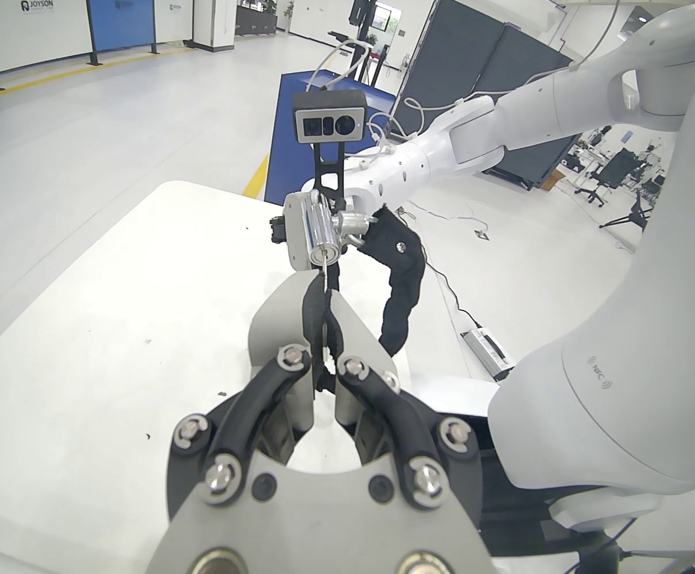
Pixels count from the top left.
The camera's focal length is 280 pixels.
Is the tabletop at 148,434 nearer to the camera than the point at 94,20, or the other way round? The tabletop at 148,434
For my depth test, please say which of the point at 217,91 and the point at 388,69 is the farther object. The point at 388,69
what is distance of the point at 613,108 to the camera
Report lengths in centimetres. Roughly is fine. About 32 cm
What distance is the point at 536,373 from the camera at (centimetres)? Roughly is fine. About 40 cm
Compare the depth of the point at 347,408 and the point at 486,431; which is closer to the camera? The point at 347,408
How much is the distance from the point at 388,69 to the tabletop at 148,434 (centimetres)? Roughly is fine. About 644 cm
